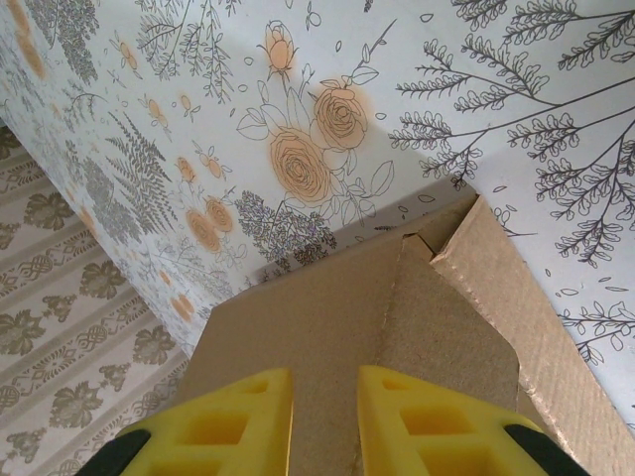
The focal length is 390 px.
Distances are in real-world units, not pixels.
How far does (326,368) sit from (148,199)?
0.293 m

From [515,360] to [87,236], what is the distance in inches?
27.89

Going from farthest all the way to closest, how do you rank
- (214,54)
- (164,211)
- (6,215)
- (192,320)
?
(6,215) > (192,320) > (164,211) > (214,54)

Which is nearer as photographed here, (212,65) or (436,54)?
(436,54)

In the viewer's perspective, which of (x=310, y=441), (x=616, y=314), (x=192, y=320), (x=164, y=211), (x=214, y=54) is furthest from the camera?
(x=192, y=320)

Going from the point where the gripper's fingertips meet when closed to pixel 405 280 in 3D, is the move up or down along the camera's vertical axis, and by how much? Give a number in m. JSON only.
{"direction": "up", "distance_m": 0.023}

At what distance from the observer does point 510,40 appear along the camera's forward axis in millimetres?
107

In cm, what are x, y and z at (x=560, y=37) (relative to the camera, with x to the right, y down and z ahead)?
(6.2, -5.2, 10.0)

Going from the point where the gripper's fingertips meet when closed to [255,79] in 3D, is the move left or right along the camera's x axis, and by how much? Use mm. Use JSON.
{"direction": "left", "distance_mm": 32}

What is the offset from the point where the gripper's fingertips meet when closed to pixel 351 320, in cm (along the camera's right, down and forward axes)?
(0.9, -0.9, 3.0)

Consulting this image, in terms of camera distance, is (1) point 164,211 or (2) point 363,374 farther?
(1) point 164,211

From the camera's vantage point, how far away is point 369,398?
7.4 centimetres

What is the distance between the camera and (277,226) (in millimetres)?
237

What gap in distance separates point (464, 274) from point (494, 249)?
0.023 meters

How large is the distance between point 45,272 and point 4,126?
252 mm

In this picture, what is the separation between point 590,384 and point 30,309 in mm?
707

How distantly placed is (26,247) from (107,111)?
435 millimetres

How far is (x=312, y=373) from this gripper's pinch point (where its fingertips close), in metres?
0.034

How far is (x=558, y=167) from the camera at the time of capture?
0.383 feet

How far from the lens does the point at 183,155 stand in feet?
0.873

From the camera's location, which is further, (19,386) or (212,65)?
(19,386)

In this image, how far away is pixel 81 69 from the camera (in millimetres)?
298

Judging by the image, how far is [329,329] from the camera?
5.17 inches

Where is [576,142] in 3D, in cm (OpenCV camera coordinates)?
(7.4, -2.7, 11.0)

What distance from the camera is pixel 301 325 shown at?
0.150m

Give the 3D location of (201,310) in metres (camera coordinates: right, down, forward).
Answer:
(-0.132, 0.081, 0.430)

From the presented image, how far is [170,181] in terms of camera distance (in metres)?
0.302
